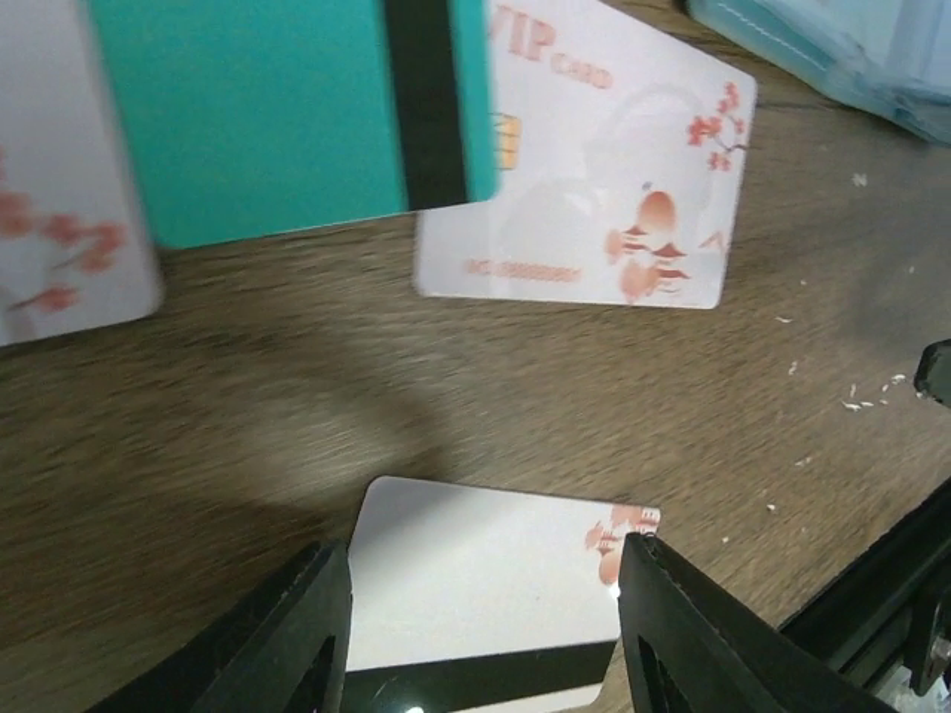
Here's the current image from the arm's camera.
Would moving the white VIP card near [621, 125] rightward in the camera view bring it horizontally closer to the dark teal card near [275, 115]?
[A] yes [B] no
B
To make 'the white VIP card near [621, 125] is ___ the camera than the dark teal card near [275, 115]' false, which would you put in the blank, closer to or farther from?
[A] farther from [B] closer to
B
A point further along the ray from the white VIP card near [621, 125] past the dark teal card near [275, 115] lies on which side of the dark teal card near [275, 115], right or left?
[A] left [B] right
A
